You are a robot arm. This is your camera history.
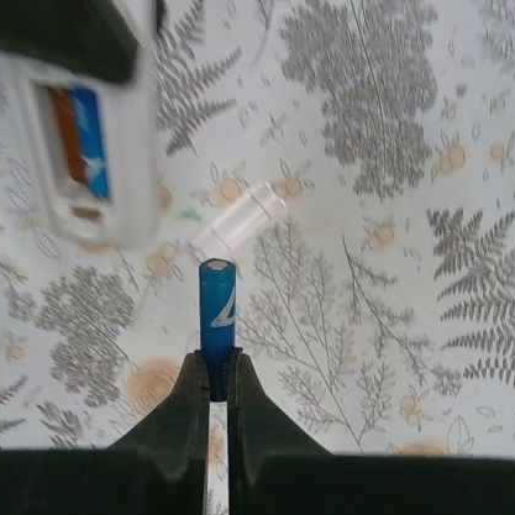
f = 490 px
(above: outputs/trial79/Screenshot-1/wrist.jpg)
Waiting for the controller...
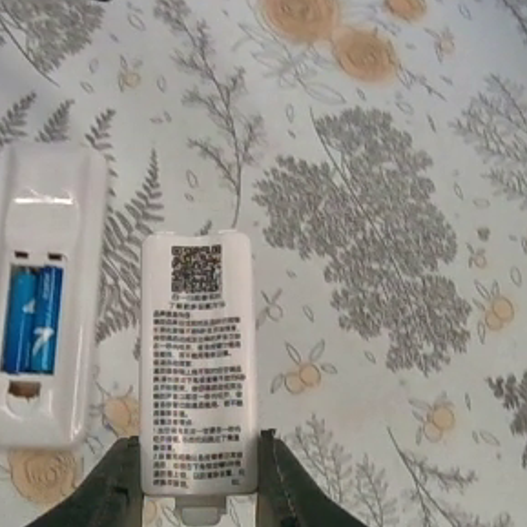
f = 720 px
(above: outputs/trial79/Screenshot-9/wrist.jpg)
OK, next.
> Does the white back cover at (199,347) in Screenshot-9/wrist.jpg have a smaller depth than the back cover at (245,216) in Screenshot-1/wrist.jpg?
yes
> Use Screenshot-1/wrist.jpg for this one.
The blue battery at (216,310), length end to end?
approx. 4.0 cm
